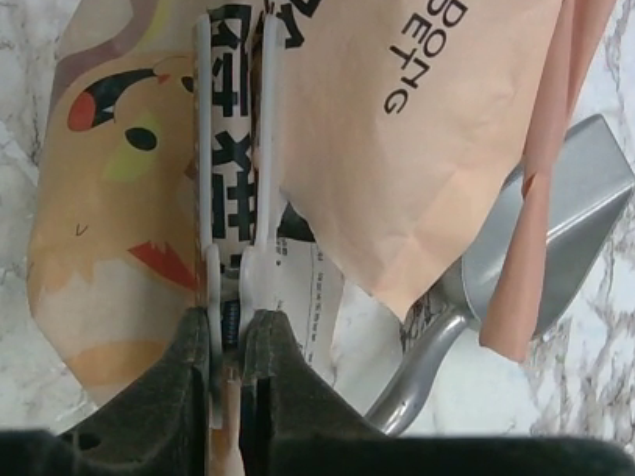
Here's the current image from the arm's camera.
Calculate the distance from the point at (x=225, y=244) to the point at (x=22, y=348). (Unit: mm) about 173 millimetres
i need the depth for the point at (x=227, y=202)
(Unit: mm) about 140 millimetres
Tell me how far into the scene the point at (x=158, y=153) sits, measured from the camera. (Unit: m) about 0.181 metres
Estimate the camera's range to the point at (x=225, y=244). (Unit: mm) about 140 millimetres
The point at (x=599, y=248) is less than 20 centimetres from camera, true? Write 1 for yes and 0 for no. 0
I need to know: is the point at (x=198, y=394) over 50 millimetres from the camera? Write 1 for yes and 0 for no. 1
